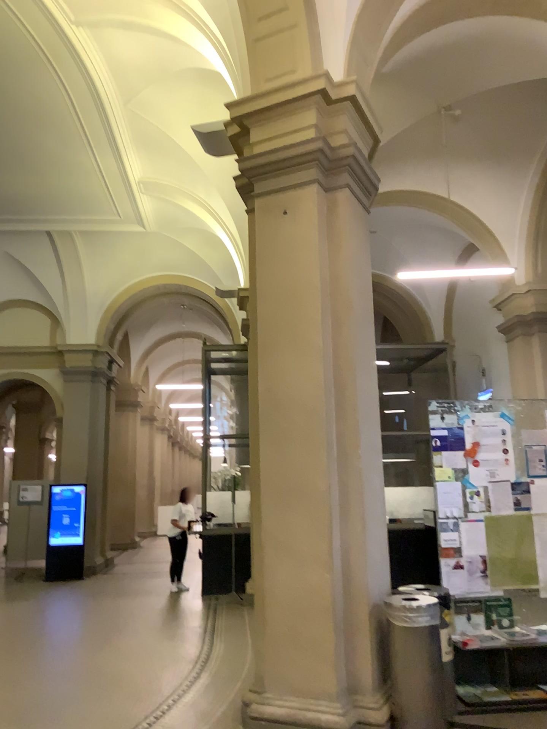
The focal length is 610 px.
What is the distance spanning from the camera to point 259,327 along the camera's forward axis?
186 inches

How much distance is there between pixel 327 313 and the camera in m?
4.56

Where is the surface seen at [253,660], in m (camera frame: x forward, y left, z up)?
(4.38, 0.15, -2.16)

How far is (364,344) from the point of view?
4.80 meters

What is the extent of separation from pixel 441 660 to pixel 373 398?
6.13ft

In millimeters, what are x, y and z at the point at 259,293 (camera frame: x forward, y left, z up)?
(4750, 120, 541)

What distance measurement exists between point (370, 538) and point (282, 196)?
2.69m

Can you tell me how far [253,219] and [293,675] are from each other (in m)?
3.36

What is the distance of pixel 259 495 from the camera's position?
178 inches

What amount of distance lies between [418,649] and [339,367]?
1987 mm

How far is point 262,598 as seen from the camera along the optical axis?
14.2 ft

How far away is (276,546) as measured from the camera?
431cm

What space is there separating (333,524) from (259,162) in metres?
2.83

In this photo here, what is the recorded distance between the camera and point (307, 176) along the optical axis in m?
4.75

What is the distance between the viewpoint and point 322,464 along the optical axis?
426 centimetres

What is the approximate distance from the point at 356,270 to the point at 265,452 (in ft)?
5.47

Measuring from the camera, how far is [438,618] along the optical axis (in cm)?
403

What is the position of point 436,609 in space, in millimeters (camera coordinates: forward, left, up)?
(4047, -1075, -1648)
